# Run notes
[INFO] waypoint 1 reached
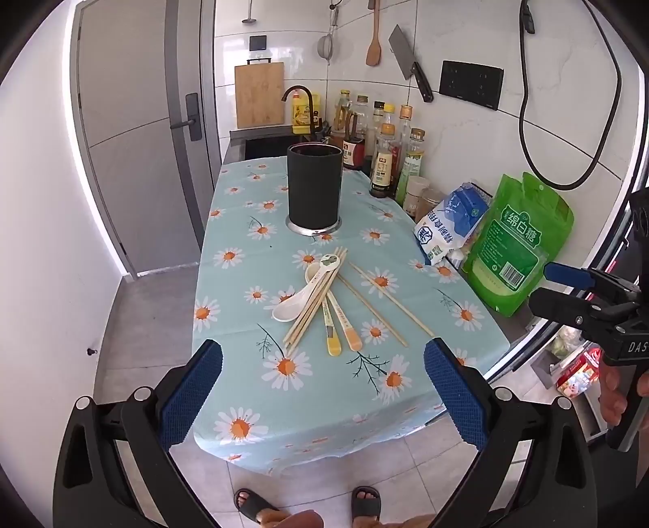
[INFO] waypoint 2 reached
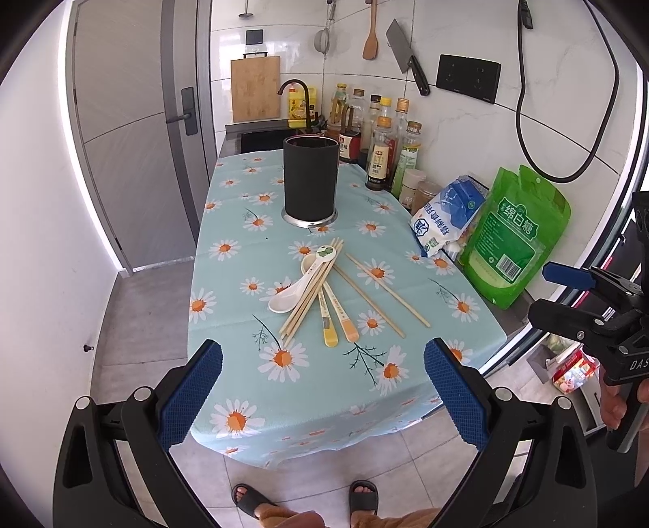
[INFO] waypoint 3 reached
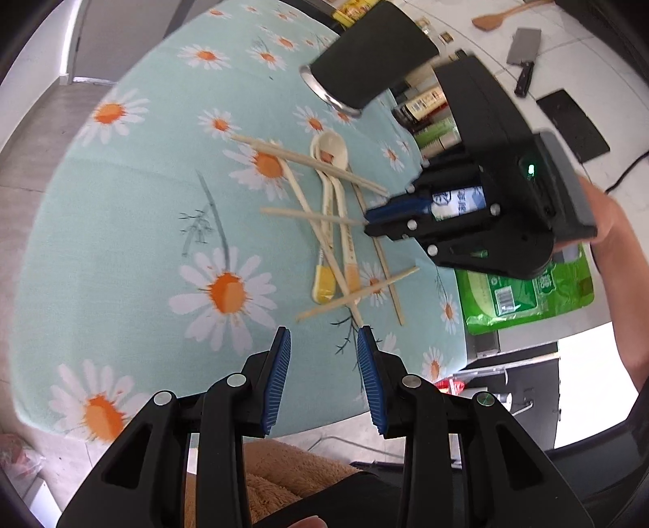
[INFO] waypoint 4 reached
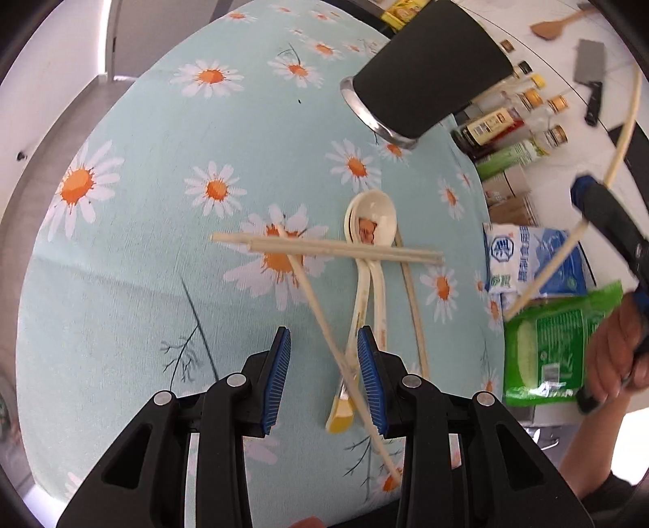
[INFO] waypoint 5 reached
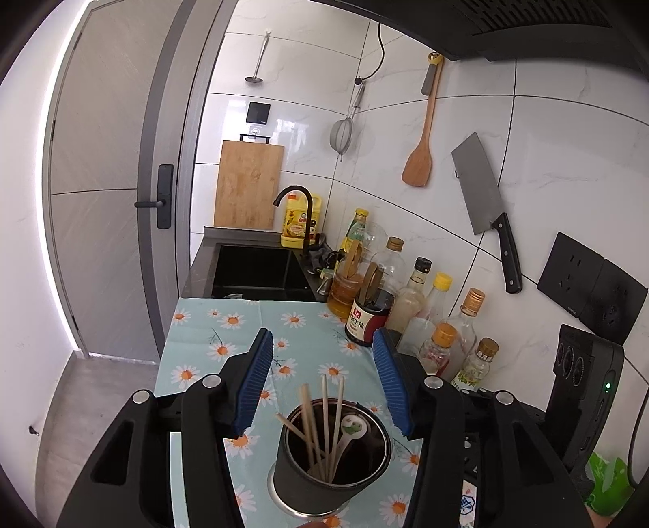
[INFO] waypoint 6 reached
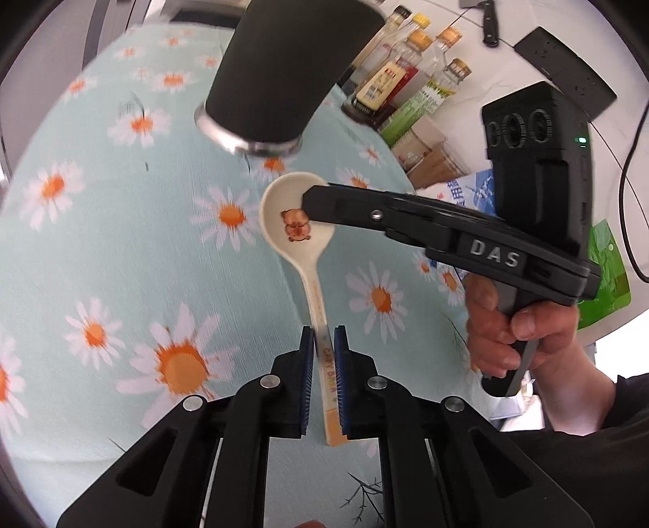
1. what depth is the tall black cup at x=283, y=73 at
The tall black cup at x=283, y=73 sits about 140mm away.
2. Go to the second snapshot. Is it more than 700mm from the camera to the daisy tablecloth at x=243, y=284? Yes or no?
No
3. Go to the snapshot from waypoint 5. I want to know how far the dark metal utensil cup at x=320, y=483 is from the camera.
152mm from the camera.
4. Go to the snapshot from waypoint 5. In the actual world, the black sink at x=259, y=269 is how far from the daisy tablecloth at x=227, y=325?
About 521mm apart.
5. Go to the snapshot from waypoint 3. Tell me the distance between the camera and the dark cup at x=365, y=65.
228mm, roughly.
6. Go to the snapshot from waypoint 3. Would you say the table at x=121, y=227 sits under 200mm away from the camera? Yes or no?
Yes
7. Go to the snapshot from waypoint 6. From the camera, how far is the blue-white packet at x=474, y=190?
It's 268mm away.
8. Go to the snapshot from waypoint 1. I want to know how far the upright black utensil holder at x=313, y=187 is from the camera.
Somewhere near 438mm.
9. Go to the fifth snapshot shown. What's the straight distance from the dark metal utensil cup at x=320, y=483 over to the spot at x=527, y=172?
Roughly 479mm.
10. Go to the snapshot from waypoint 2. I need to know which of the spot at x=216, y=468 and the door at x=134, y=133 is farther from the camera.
The door at x=134, y=133 is more distant.
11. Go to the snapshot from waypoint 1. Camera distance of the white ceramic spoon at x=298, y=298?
I'd say 366mm.
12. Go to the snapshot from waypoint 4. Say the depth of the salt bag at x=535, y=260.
260mm, roughly.
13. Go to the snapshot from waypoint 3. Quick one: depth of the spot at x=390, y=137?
About 377mm from the camera.
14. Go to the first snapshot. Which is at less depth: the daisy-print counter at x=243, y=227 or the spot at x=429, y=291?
The spot at x=429, y=291 is closest.
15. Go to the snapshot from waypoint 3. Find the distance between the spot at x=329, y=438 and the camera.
Looks like 1078mm.
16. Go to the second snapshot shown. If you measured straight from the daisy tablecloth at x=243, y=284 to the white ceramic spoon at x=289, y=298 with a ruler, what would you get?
80mm or so.
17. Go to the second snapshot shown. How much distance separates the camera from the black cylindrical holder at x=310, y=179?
The depth is 434mm.
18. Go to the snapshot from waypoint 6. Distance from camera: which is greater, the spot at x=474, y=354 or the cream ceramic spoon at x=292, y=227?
The spot at x=474, y=354 is further.
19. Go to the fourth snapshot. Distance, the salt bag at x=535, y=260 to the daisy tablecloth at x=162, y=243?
~407mm
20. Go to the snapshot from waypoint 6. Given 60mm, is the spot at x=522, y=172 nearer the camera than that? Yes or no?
No
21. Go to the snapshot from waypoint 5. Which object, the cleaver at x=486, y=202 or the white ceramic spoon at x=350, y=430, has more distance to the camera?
Probably the cleaver.
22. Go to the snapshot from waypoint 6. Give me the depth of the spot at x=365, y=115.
Depth: 354mm.
